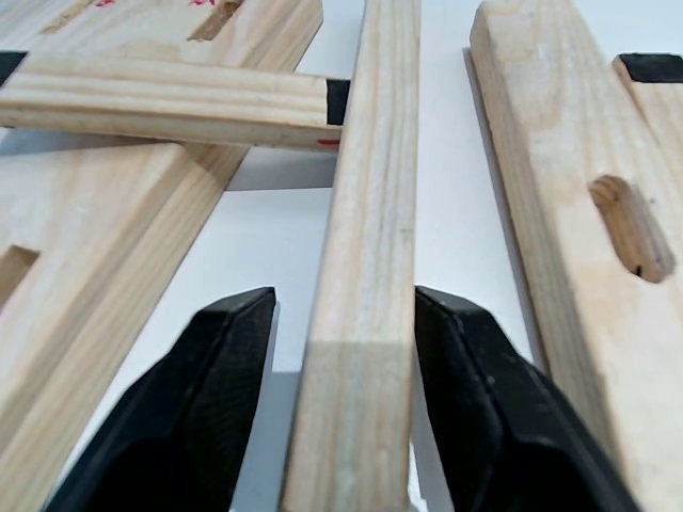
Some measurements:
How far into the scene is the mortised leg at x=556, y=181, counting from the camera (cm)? 9 centimeters.
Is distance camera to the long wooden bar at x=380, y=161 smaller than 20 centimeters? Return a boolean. true
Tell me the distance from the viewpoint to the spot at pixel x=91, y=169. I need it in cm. The camera is 11 centimeters from the spot at pixel x=91, y=169.
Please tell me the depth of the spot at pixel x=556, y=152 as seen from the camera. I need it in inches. Close to 4 inches.
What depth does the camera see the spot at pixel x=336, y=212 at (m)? It's about 0.09 meters away.
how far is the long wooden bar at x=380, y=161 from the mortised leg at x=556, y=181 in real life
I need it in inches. It comes to 2 inches.
